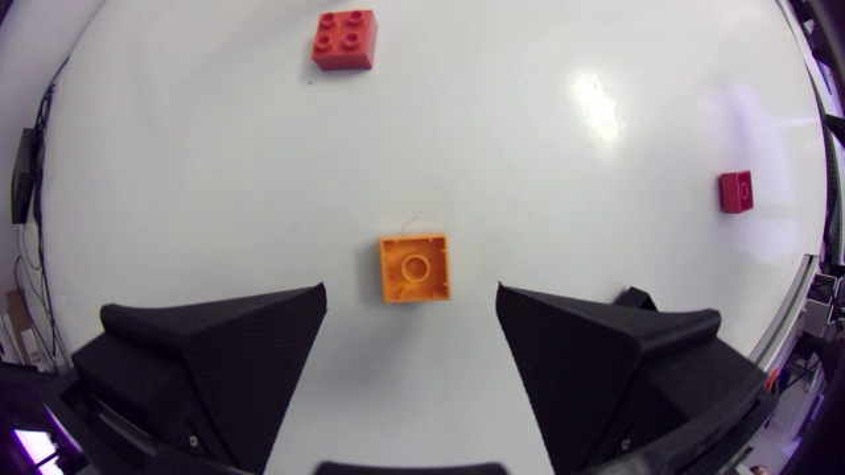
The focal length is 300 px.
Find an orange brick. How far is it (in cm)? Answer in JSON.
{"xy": [415, 255], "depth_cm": 13.9}
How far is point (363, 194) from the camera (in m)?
0.161
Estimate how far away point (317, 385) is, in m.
0.169
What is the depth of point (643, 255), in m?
0.149
